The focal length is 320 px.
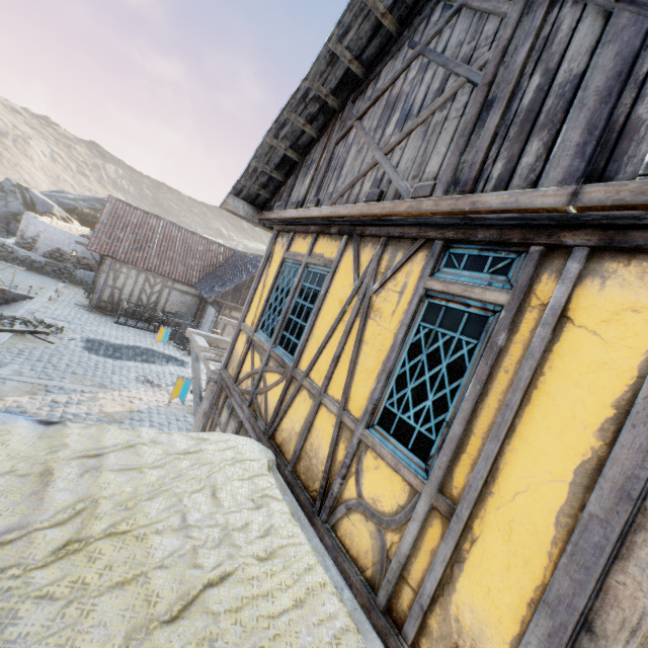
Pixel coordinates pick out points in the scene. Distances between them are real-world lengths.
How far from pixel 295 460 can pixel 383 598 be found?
4.93 feet

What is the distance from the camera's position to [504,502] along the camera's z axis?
1877 millimetres

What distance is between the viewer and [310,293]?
14.2 feet

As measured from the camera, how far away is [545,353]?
1930 mm

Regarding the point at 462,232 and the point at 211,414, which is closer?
the point at 462,232

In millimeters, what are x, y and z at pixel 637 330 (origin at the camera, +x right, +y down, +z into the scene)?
(1581, 33, 1635)

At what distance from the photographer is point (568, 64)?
2.06 m

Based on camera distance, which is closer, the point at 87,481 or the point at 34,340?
the point at 87,481

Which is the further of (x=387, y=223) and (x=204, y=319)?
(x=204, y=319)

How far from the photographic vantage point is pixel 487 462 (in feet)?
6.49

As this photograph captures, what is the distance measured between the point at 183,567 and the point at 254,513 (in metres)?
0.72

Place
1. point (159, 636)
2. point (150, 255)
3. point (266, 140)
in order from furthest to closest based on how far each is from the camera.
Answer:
point (150, 255) > point (266, 140) > point (159, 636)

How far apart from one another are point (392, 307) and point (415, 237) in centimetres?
68

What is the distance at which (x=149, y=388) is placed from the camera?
11.0 m

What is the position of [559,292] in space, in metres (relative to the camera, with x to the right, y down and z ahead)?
(1.40, -0.19, 1.93)

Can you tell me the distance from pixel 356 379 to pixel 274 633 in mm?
1888

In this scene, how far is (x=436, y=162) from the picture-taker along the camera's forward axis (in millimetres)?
2756

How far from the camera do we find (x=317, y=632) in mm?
1897

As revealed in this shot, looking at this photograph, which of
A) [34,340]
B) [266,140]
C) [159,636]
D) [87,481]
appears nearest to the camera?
[159,636]

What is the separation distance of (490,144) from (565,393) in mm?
1773

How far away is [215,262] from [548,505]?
71.6ft

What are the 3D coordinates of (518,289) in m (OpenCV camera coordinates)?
(1.28, -0.23, 2.13)

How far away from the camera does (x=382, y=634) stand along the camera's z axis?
2180 mm
